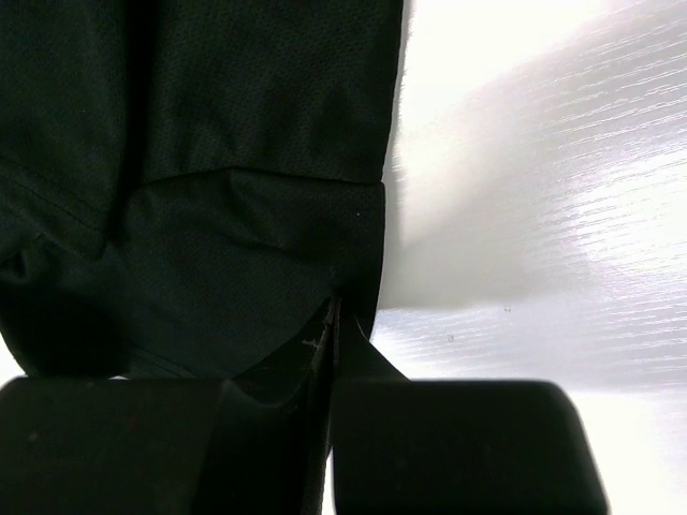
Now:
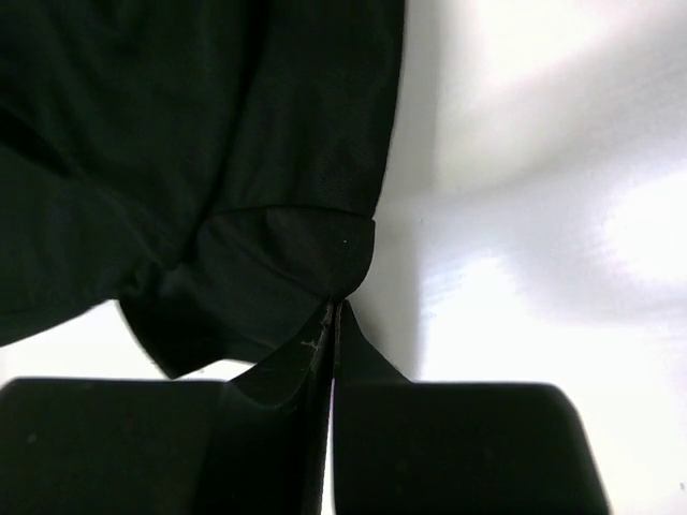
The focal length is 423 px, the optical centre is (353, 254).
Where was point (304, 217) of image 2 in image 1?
moved
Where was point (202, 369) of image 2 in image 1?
hidden
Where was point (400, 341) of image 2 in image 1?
hidden
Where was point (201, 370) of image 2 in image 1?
hidden
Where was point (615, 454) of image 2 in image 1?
out of view
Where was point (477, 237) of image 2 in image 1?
[521, 366]
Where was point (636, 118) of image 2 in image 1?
out of view
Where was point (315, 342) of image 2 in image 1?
on the gripper
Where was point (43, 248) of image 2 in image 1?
out of view
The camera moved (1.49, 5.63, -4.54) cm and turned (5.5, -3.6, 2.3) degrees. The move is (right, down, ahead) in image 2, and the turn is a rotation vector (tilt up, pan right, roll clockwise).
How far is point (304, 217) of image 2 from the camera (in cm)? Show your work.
Match in image 1: it moved, so can't triangulate
Depth by eye: about 19.5 cm
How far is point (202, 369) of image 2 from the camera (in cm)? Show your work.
Match in image 1: hidden, so can't triangulate
Depth by eye: about 26.4 cm
